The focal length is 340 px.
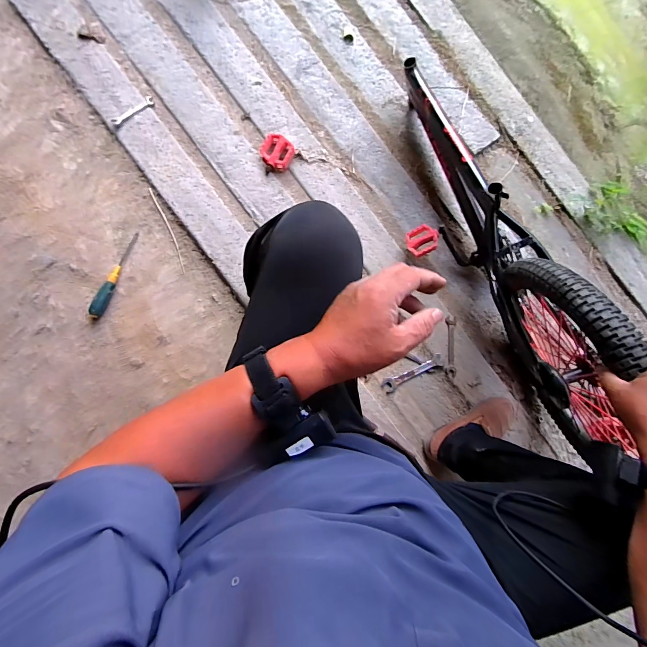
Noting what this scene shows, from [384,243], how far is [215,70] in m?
0.61

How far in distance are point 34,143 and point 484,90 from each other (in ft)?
3.80

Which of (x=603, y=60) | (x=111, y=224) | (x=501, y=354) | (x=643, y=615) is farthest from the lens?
(x=603, y=60)

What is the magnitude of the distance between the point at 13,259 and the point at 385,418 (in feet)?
3.22

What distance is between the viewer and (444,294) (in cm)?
88.1

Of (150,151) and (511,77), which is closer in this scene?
(150,151)

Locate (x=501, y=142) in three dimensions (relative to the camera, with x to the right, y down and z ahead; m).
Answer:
(0.511, -0.520, 0.971)

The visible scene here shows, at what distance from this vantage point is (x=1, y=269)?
79.7cm

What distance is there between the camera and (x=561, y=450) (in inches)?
35.34

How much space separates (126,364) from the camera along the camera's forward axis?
0.82 m

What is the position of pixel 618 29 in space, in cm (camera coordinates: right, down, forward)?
(97.7, -97.3, 112.1)

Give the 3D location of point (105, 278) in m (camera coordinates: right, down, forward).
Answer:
(-0.528, -0.110, 0.822)

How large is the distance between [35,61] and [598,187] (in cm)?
151.9

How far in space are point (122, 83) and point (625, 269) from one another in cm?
144.7

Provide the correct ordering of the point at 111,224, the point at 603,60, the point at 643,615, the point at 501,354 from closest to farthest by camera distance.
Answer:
1. the point at 643,615
2. the point at 111,224
3. the point at 501,354
4. the point at 603,60

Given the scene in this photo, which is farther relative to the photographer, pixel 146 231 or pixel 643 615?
pixel 146 231

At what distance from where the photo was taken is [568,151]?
38.76 inches

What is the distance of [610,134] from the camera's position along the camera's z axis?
105.8 centimetres

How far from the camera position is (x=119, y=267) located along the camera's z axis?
0.83 metres

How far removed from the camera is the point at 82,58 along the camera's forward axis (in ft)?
2.63

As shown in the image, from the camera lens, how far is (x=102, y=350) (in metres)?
0.82

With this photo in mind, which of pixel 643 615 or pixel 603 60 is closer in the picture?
pixel 643 615

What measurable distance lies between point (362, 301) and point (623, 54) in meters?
1.54
